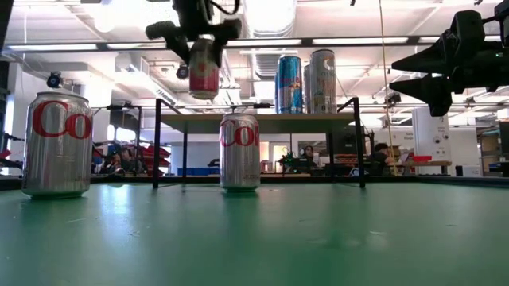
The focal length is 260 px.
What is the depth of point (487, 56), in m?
0.379
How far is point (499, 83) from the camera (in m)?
0.388
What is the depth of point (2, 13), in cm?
40.5
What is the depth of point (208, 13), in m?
0.518
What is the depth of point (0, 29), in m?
0.405
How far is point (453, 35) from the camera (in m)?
0.419
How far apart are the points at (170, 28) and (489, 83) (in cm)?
56.0
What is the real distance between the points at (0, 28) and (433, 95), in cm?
70.8
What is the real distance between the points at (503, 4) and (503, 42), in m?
0.056
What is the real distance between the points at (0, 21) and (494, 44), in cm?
75.7
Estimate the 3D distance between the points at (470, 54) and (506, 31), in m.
0.112
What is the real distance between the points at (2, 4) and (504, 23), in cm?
77.3
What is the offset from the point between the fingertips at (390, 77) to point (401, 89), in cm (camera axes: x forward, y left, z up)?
1.0, -2.4, -1.9
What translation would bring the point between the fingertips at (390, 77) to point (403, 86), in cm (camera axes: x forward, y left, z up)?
1.2, -2.9, -1.2
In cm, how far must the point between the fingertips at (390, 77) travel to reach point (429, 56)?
6.2
